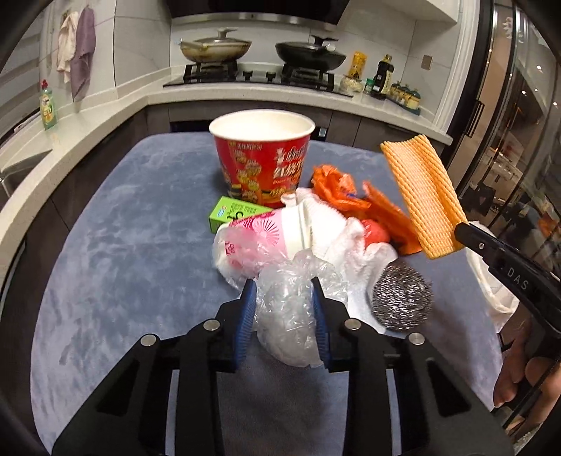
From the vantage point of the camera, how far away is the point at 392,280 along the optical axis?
0.671 feet

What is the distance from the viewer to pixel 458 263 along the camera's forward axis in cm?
28.6

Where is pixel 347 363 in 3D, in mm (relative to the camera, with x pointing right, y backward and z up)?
(23, -61, -46)

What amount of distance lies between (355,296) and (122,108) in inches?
28.39

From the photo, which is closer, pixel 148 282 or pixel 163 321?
pixel 163 321

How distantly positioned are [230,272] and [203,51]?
0.882 metres

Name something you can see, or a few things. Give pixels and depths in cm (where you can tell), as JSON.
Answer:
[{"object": "red noodle tub", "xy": [262, 154], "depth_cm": 22.3}, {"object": "crumpled clear plastic bag", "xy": [287, 315]}, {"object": "foam sleeve", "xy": [420, 193], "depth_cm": 18.8}, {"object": "tipped pink paper cup", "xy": [259, 235], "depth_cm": 18.0}, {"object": "blue table cloth", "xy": [122, 245], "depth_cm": 22.0}, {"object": "green box", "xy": [235, 212], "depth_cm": 24.7}]

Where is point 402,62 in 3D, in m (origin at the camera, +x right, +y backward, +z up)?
(0.784, -0.925, 1.067)

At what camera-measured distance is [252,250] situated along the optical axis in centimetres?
17.5

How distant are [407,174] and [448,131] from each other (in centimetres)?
100.5

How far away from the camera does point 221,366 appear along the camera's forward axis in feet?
0.204

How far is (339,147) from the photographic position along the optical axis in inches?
19.31

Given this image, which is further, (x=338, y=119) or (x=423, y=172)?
(x=338, y=119)

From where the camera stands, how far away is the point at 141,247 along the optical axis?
225 mm

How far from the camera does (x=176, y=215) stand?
26.9 cm

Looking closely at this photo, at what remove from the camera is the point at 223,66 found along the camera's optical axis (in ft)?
2.460

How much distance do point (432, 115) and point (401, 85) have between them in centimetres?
27.5
